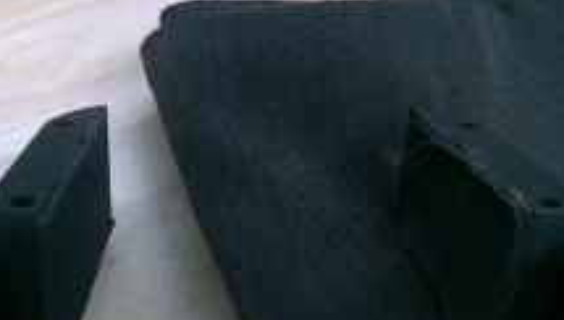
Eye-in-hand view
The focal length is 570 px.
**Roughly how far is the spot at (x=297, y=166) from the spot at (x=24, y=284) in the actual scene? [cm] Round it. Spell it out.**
five centimetres

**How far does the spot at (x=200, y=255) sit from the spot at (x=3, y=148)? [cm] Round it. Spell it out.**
five centimetres

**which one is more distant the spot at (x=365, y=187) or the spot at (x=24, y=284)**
the spot at (x=365, y=187)

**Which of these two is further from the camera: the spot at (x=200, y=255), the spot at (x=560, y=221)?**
the spot at (x=200, y=255)

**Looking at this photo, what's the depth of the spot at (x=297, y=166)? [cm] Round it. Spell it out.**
eleven centimetres

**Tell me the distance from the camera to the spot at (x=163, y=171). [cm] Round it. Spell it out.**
ten centimetres

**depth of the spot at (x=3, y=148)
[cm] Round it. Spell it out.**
eleven centimetres

